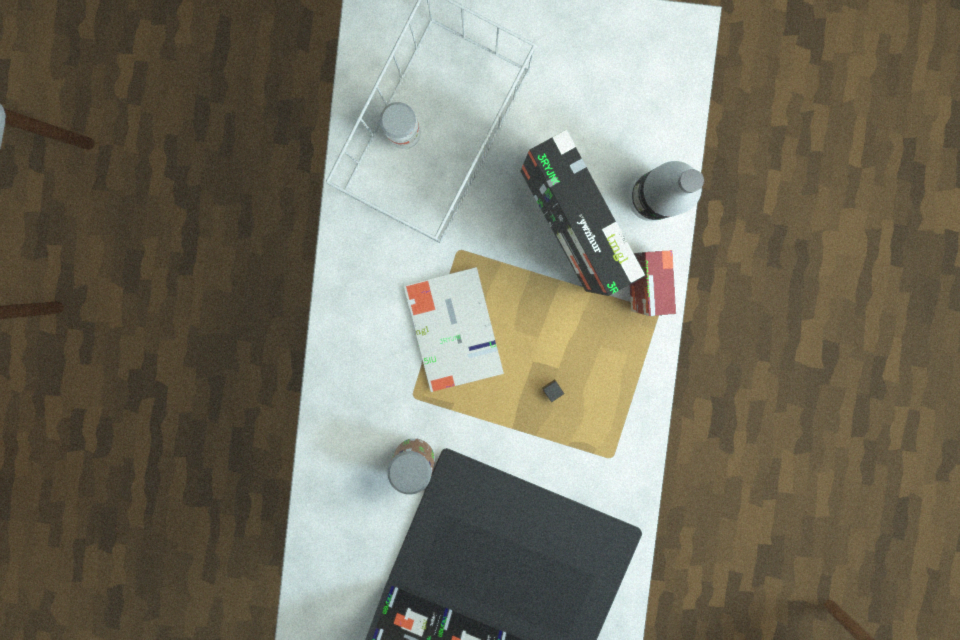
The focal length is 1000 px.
Which is further off, the cube at pixel (553, 390) or the bottle at pixel (665, 191)? Answer: The cube
Which is further off, the surface at (938, 55) or the surface at (427, 359)? Answer: The surface at (938, 55)
Which is further off, the box at pixel (579, 216) or the surface at (553, 564)? Answer: The surface at (553, 564)
